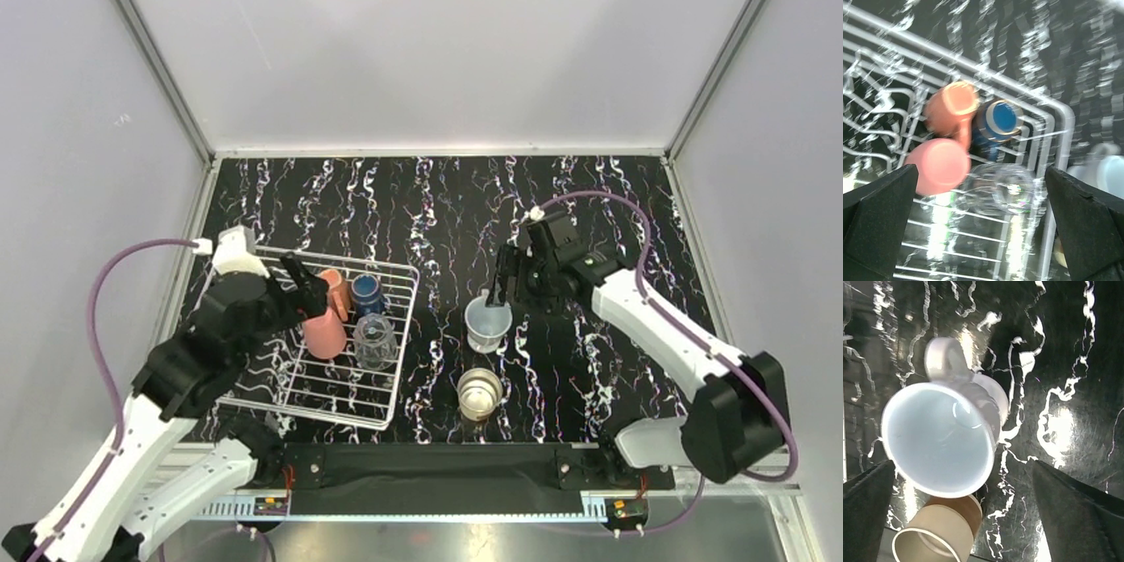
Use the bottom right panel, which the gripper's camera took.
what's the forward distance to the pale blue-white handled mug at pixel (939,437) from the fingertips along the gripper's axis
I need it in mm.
66 mm
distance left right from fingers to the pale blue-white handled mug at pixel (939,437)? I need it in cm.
left by 2.1 cm
